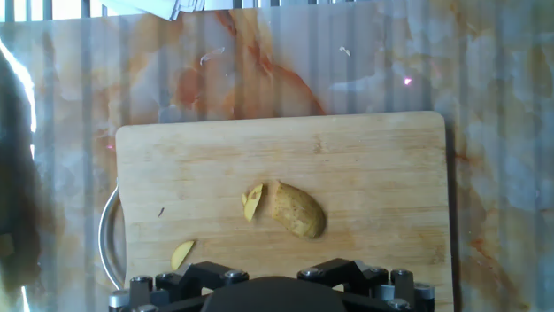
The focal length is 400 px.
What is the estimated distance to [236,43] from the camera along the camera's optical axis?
423 mm

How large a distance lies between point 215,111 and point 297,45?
4.40 inches

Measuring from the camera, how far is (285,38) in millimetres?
424

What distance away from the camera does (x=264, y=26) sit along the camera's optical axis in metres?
0.423

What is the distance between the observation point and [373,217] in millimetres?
408

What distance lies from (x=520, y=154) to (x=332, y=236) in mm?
220

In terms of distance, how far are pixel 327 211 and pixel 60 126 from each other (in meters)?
0.291

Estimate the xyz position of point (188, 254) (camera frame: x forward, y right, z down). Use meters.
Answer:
(0.406, -0.089, 0.099)

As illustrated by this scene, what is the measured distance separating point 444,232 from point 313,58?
0.225 metres

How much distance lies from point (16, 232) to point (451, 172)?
463mm

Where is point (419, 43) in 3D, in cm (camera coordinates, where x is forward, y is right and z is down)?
(42.4, 15.1, -11.9)

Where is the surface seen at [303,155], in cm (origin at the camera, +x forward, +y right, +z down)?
(40.6, 2.7, 0.0)

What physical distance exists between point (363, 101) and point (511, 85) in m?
0.158

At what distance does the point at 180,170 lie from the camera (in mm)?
406

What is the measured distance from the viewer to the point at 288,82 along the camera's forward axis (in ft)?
1.391

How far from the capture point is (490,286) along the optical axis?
1.395ft

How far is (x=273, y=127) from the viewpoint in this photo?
406 mm

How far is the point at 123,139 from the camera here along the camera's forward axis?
0.406 m
